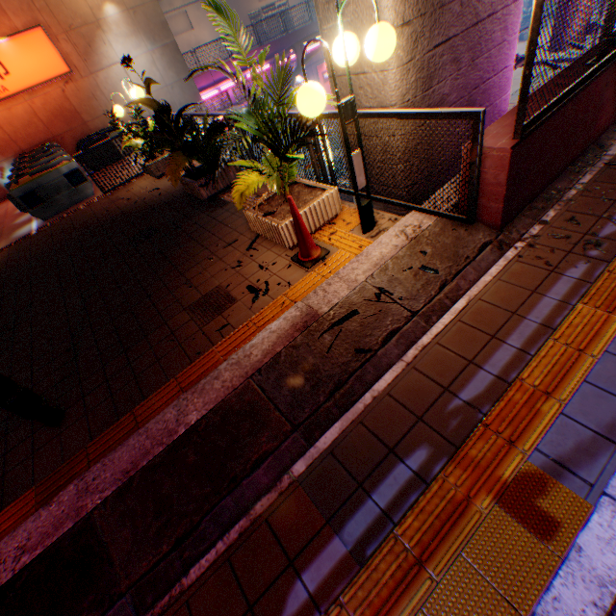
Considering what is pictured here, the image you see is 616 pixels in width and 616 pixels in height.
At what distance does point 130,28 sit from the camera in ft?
47.4

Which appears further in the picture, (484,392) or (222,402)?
(222,402)

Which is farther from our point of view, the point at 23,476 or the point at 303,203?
the point at 303,203

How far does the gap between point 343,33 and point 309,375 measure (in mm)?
3361

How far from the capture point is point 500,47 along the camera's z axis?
4.77 meters

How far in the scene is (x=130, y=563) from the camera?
228 cm

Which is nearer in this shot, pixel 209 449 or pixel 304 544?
pixel 304 544

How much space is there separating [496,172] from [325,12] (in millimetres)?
3129

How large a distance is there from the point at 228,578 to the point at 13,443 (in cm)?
297

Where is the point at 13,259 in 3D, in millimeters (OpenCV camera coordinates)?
(-7526, -1244, 7883)

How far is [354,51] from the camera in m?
3.05

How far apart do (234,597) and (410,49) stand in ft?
18.6

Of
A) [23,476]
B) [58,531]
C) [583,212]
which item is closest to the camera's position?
[58,531]

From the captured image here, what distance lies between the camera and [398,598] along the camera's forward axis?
5.95 feet

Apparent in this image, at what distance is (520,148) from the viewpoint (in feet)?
10.00

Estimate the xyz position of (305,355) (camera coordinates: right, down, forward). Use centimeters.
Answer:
(-2, 47, 303)

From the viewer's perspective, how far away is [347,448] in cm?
248

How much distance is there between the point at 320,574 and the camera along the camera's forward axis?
1995 mm

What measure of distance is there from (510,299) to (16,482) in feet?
16.7

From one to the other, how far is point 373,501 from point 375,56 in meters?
3.73

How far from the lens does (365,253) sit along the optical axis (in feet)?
12.3

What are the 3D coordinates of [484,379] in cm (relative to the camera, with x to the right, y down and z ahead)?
(146, 59, 254)

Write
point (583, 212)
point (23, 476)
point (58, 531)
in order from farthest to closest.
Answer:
point (583, 212), point (23, 476), point (58, 531)
